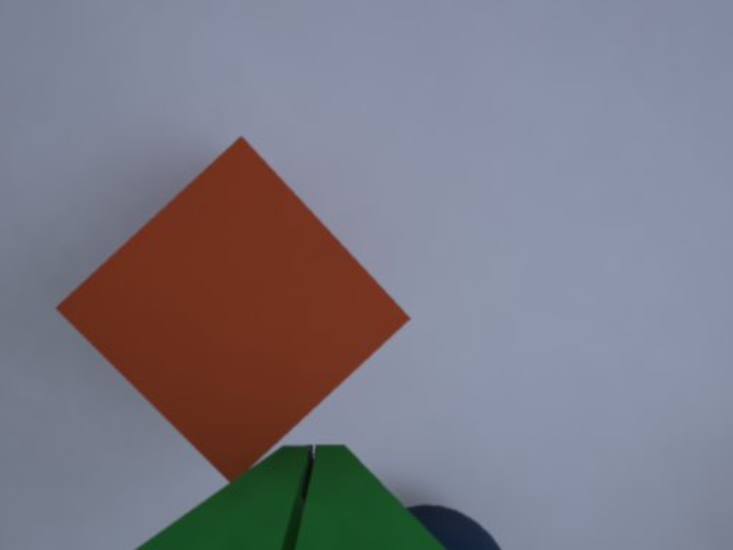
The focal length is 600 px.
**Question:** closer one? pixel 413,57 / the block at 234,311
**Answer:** block at 234,311

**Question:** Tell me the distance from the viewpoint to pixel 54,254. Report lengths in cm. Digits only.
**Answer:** 20.5

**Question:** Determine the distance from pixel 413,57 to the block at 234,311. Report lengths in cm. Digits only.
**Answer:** 11.5

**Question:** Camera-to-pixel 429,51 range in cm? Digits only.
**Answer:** 20.9

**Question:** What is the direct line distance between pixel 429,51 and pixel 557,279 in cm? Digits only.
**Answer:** 9.3

